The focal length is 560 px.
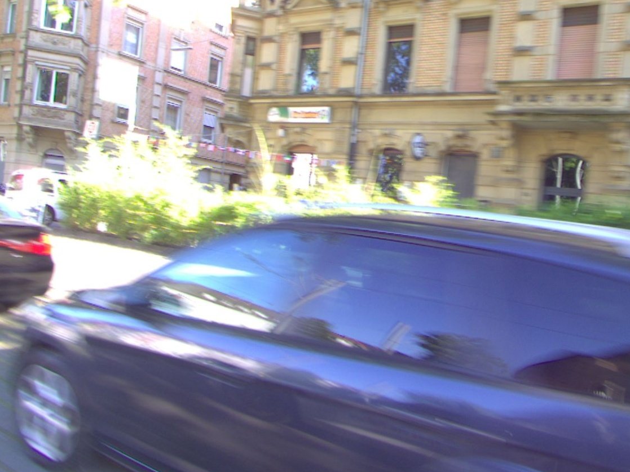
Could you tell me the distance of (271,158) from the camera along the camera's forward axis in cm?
1774

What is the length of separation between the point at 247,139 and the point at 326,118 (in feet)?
12.6

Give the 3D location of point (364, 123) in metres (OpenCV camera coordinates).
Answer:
(1.63, -3.51, 17.92)

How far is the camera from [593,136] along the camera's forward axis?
13.5 metres

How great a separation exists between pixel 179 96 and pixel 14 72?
836cm

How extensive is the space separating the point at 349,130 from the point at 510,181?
18.6 feet

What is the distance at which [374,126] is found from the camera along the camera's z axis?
1760cm

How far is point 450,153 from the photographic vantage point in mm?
16216

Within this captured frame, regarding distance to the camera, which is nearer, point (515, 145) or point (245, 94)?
point (515, 145)

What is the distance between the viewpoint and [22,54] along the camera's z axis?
30.5 metres

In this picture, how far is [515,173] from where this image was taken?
14.6 m

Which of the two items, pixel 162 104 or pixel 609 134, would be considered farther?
pixel 162 104

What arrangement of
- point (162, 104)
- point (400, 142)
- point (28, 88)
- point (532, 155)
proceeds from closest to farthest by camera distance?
point (532, 155) → point (400, 142) → point (28, 88) → point (162, 104)

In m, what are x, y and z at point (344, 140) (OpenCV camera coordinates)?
(1.00, -2.99, 18.11)

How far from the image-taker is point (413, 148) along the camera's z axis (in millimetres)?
15719

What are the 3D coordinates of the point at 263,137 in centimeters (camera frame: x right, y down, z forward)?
(-179, -337, 2030)

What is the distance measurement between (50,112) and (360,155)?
18946 millimetres

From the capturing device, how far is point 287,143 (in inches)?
773

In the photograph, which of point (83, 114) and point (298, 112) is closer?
point (298, 112)

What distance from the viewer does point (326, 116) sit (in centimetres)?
1840

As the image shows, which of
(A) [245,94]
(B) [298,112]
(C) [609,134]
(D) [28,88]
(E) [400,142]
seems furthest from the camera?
(D) [28,88]

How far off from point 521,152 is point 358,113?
223 inches

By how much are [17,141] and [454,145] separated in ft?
79.3
